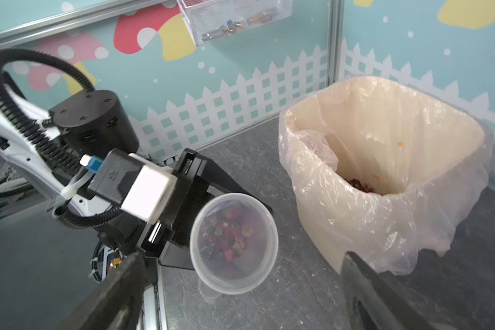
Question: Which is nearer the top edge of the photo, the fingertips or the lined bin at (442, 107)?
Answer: The lined bin at (442, 107).

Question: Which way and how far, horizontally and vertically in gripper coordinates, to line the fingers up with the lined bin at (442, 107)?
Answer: Right by 277 millimetres and down by 26 millimetres.

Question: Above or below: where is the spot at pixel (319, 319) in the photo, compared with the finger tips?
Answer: Below.

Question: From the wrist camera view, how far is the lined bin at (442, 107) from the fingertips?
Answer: ~377 millimetres.

